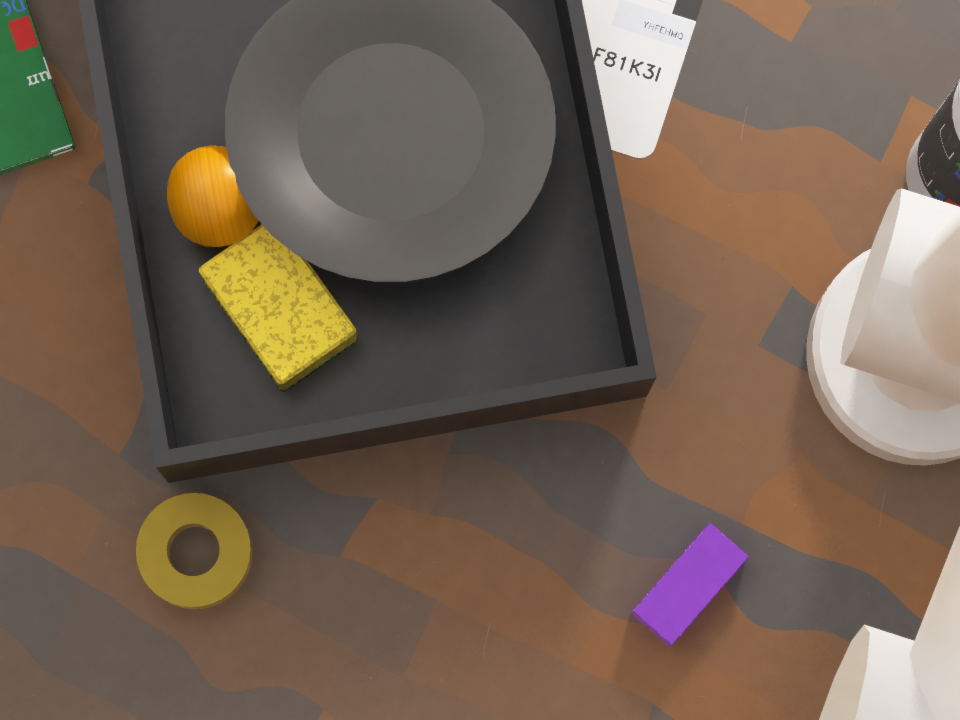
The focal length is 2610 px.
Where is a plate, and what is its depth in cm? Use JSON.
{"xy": [390, 132], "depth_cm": 159.7}
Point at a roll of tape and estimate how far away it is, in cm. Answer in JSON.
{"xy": [163, 536], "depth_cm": 158.0}
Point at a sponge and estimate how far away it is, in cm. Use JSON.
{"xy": [278, 307], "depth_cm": 158.7}
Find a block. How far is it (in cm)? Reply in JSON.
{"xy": [689, 585], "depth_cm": 157.8}
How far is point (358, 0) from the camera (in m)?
1.607
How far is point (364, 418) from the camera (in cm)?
153.7
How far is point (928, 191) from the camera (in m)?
1.601
